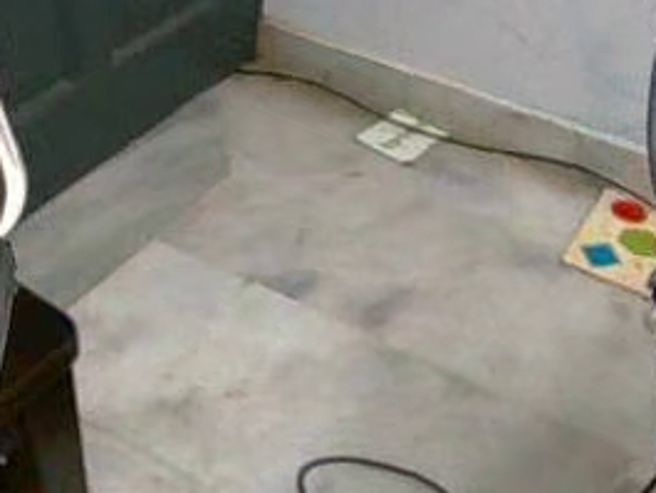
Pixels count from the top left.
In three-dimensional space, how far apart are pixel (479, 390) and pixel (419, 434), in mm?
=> 102 mm
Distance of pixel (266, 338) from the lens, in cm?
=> 122.0 cm
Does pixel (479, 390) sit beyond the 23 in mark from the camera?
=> Yes
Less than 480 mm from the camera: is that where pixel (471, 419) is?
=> No
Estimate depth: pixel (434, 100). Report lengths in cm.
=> 155.3 cm
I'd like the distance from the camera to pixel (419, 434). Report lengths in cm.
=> 113.1 cm
